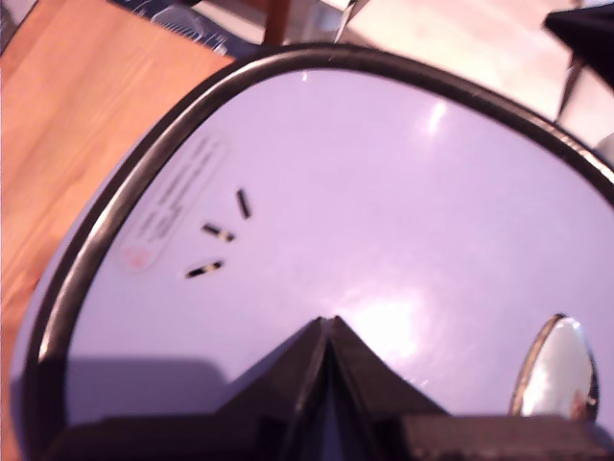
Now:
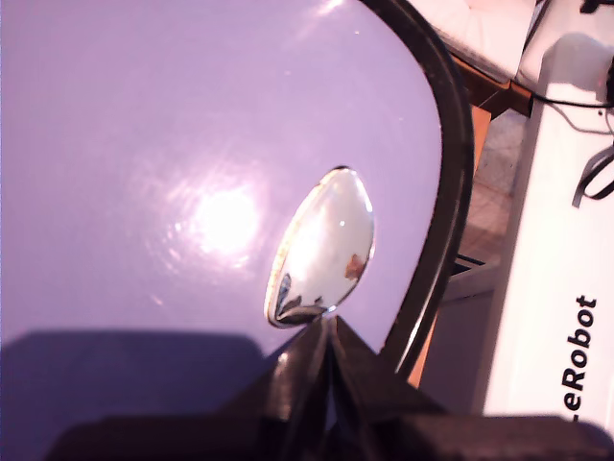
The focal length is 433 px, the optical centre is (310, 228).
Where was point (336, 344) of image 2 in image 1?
on the gripper
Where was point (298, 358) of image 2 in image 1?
on the gripper
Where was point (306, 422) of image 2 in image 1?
on the gripper
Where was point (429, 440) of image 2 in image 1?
on the gripper
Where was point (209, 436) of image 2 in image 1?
on the gripper
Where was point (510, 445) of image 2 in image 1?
on the gripper
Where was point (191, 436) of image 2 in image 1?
on the gripper
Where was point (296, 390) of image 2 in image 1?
on the gripper
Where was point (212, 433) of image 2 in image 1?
on the gripper
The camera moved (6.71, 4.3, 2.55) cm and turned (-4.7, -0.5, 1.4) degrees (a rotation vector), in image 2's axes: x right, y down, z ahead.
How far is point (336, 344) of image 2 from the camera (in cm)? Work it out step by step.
Same point in image 1: it moves with the camera, so can't triangulate
Depth by eye: about 11.2 cm
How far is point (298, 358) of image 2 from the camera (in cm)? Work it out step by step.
Same point in image 1: it moves with the camera, so can't triangulate
Depth by eye: about 10.2 cm
